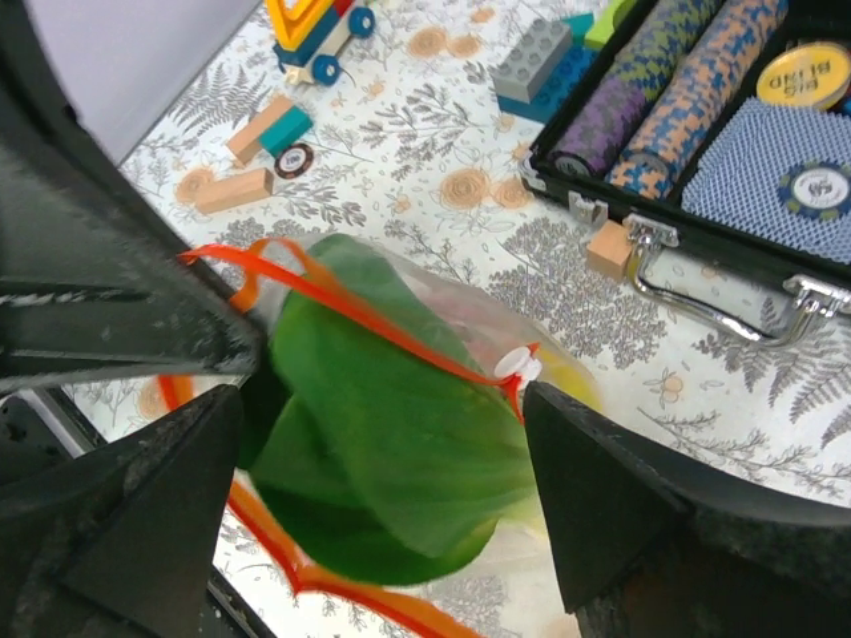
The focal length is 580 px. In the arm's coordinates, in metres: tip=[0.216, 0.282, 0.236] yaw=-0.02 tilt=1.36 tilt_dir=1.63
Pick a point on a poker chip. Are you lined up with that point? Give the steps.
Poker chip: pixel (819, 185)
Spot straight below the gripper: (407, 419)
Offset right in the picture ≈ 0.197 m
Offset up in the picture ≈ 0.170 m
Picture right, in the arm's axes = (cos(yaw), sin(yaw)) = (cos(-0.02), sin(-0.02)) = (1.000, -0.020)
Picture up, in the arm's axes = (-sin(yaw), cos(yaw)) = (0.020, 1.000)
Move = offset right × picture right + offset up × picture up = 0.197 × (1.000, -0.020) + 0.170 × (0.020, 1.000) = (0.200, 0.166) m
Target = tip + move = (0.216, 0.282) + (0.200, 0.166) = (0.416, 0.448) m
Length of the move = √(0.200² + 0.166²) = 0.260 m
Lined up (within 0.02 m)? 0.260 ≥ 0.02, so no
